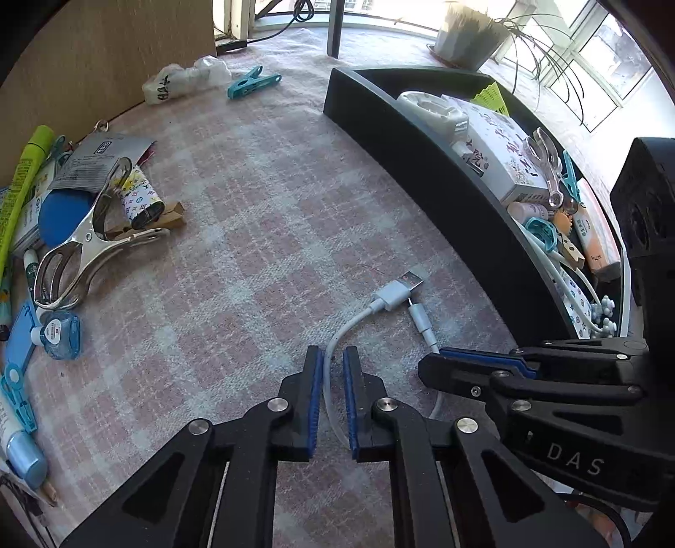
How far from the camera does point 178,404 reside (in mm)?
106

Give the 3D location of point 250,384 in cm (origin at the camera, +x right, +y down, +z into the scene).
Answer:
(-4.1, 4.9, 11.8)

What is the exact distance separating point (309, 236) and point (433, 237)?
0.085m

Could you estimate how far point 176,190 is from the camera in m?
0.141

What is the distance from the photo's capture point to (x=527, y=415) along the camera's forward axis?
0.056 meters

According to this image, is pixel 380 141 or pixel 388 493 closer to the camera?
pixel 388 493

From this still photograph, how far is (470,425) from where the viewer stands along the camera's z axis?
64mm

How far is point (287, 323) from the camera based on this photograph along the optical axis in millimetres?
131

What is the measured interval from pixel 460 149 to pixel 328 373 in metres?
0.172

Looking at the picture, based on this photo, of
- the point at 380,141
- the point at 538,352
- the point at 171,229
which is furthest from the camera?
the point at 380,141

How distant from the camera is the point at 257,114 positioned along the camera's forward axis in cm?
17.5

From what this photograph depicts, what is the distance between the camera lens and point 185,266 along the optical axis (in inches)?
5.06

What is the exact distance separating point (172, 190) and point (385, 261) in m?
0.147

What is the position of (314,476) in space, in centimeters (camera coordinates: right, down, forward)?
(-1.0, 9.9, 10.8)

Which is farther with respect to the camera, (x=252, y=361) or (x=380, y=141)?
(x=380, y=141)

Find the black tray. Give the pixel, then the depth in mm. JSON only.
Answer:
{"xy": [422, 168], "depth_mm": 151}

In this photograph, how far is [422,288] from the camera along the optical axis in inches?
6.01

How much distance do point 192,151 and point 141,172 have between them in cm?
4.4

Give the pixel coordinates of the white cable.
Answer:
[359,316]
